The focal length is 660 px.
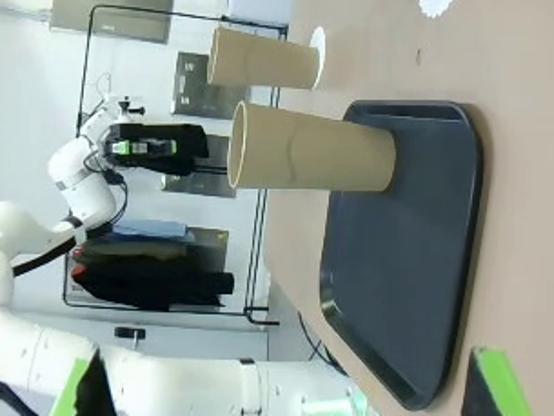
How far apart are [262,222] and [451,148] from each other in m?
3.92

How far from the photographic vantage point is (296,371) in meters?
1.08

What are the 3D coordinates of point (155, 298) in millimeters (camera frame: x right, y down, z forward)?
(-795, 596, 4242)

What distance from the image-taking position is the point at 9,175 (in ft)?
13.16

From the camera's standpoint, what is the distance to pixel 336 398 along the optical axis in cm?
104.5

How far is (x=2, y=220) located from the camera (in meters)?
1.17

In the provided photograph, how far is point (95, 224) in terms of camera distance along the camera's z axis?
4.278 feet

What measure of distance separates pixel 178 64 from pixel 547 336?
400.4 cm

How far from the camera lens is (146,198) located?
424.8cm

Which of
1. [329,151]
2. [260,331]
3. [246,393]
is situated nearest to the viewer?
[329,151]

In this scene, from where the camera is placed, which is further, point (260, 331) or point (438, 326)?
point (260, 331)

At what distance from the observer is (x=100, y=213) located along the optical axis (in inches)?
50.93

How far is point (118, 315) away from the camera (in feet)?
14.14

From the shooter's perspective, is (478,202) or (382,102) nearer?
(478,202)

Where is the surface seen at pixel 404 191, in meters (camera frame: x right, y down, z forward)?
(0.122, -0.015, 0.623)

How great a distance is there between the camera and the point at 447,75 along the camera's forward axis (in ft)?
1.83

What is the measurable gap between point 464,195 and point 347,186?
0.572 ft

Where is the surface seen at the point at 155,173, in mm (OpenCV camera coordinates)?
(-793, -222, 4249)

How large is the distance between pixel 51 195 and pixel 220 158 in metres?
1.13

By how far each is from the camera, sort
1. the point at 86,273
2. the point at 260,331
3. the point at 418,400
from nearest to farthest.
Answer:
1. the point at 418,400
2. the point at 86,273
3. the point at 260,331

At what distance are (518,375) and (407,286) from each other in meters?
0.19

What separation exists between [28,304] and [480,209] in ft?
13.63

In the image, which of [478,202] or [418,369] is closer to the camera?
[478,202]
